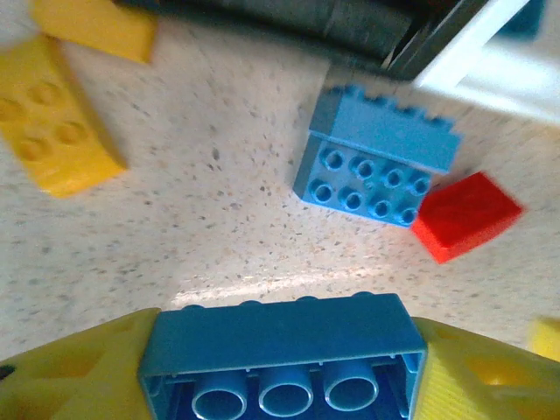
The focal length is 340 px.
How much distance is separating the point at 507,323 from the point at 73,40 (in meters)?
0.310

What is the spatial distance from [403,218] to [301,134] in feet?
0.223

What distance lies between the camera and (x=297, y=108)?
0.551 ft

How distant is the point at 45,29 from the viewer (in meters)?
0.126

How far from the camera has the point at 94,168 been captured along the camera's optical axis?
0.472 ft

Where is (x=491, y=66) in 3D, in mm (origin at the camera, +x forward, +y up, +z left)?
(136, 58, -85)

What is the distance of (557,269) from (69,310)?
0.315 metres

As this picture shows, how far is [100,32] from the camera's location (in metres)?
0.129

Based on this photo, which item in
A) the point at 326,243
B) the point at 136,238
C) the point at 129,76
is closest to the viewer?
the point at 129,76

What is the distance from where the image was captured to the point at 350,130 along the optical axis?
14.4cm

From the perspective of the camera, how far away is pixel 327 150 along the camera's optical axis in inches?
6.11

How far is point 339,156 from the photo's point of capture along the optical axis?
0.512ft

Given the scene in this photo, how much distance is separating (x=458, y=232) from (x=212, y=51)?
0.484ft

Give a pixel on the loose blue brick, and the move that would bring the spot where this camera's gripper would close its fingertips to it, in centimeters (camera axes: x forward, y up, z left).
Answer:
(376,166), offset (7.1, 5.5, -4.5)

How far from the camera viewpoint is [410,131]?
5.91 inches

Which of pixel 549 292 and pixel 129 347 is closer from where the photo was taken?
pixel 129 347

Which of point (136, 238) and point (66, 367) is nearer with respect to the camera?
point (66, 367)

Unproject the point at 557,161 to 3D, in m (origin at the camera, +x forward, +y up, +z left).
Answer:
(0.210, 0.030, -0.173)
